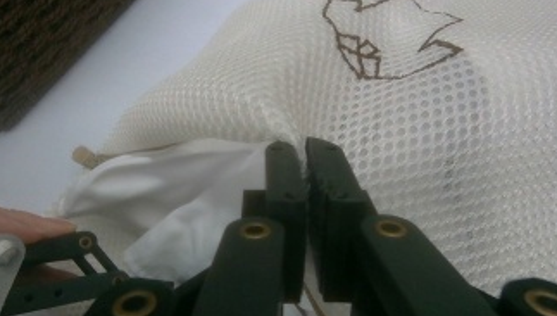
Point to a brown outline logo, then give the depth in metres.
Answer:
[381,35], 0.184 metres

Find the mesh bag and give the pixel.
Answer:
(433, 135)

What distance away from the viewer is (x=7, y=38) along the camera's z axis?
0.763 feet

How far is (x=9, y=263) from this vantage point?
0.282ft

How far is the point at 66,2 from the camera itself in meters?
0.256

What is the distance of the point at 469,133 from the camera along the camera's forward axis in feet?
0.443

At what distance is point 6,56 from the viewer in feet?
0.774

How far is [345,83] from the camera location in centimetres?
16.0

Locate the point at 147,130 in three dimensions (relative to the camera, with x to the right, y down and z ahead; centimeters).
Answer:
(-5.7, -1.2, 16.2)

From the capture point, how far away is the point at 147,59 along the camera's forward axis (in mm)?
279

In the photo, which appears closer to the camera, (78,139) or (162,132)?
(162,132)

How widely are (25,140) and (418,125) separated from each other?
0.855 ft

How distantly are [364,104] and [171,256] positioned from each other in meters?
0.095

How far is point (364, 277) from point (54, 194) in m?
0.234

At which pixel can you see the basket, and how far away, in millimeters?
(11, 14), 229 millimeters

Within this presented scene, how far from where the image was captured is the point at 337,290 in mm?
80

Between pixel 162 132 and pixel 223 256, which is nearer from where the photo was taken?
pixel 223 256

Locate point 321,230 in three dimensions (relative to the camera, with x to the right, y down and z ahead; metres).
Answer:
(0.009, 0.015, 0.081)

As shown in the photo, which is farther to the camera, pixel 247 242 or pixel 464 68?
pixel 464 68
